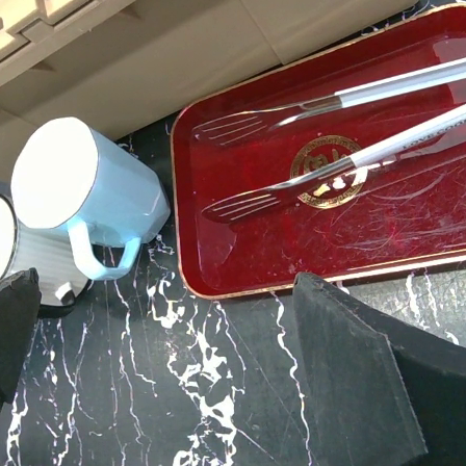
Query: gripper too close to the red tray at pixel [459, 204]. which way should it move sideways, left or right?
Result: left
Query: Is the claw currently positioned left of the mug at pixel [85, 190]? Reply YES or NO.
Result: NO
